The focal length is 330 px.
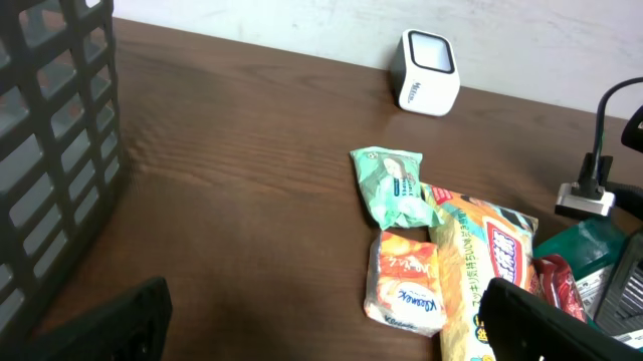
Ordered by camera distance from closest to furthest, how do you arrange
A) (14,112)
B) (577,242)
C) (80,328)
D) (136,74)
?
(80,328)
(14,112)
(577,242)
(136,74)

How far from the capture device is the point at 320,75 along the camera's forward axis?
1.680 feet

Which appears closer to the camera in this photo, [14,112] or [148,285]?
[148,285]

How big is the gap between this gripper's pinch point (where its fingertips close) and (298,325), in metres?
0.15

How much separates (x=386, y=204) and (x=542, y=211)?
0.23m

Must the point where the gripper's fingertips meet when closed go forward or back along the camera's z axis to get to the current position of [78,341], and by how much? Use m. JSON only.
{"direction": "back", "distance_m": 0.034}

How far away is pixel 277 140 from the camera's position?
0.37 metres

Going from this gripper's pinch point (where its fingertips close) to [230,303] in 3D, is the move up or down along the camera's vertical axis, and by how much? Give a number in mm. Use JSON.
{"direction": "down", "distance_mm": 51}

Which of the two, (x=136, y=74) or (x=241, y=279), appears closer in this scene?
(x=241, y=279)

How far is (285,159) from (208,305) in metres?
0.17

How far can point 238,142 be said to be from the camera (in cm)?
35.1

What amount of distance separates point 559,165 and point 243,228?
0.49 meters

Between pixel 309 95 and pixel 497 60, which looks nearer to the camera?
pixel 309 95

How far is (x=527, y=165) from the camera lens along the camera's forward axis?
47.3 centimetres

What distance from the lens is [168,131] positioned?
33.6 centimetres

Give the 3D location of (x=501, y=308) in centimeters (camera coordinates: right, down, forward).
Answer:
(4.7, 3.4, 8.6)

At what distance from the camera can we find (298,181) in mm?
331

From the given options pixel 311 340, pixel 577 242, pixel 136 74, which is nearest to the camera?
pixel 311 340

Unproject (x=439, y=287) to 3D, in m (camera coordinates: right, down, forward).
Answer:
(0.090, 0.083, 0.253)

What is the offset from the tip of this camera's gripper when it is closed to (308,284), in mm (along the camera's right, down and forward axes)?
(-10, 46, 156)

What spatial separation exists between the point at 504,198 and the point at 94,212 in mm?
420

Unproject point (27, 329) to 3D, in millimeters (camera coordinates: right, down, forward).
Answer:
(-162, 81, 177)

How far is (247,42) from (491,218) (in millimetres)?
453

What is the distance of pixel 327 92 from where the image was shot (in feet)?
1.57

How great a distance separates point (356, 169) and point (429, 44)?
26.4cm

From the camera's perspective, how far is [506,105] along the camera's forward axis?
0.62m

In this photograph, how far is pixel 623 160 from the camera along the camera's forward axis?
0.57m
